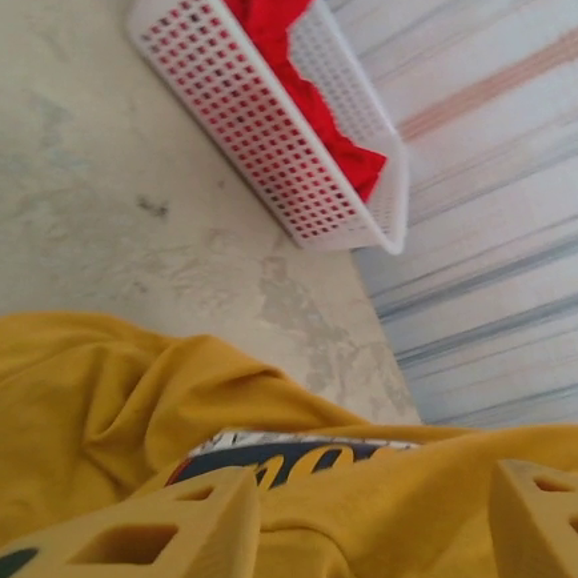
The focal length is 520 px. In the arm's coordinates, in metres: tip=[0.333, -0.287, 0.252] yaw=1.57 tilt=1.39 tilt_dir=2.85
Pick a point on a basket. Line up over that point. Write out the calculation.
Basket: at (264, 140)
Where the gripper would land: left of the image
Error right in the image ≈ 0.072 m
Error up in the image ≈ 0.389 m
Image right, in the arm's axes = (cos(yaw), sin(yaw)) = (cos(1.57), sin(1.57)) = (0.001, 1.000)
Image up, in the arm's axes = (-sin(yaw), cos(yaw)) = (-1.000, 0.001)
Move = error right × image right + error up × image up = 0.072 × (0.001, 1.000) + 0.389 × (-1.000, 0.001) = (-0.389, 0.072) m
Target = tip + move = (0.333, -0.287) + (-0.389, 0.072) = (-0.056, -0.215) m
Distance to move = √((-0.389)² + 0.072²) = 0.396 m
Lined up already (within 0.02 m)? 0.396 ≥ 0.02, so no
